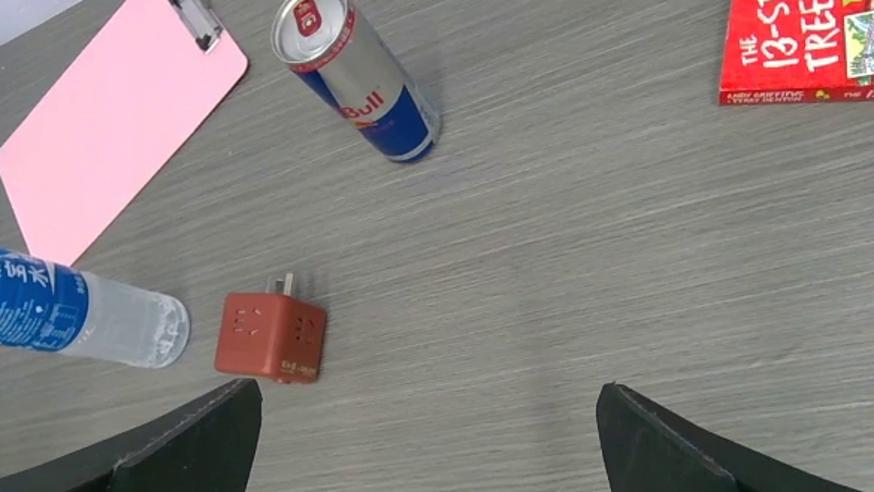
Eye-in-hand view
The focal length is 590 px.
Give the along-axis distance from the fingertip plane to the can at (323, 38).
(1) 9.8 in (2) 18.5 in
(1)

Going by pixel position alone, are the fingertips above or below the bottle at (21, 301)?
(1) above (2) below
(2)

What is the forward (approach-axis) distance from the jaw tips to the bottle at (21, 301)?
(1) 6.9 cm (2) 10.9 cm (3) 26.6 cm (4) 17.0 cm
(4)

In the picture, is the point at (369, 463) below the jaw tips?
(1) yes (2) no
(1)

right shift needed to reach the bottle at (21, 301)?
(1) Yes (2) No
(2)

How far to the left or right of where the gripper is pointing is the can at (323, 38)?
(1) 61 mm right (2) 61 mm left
(2)

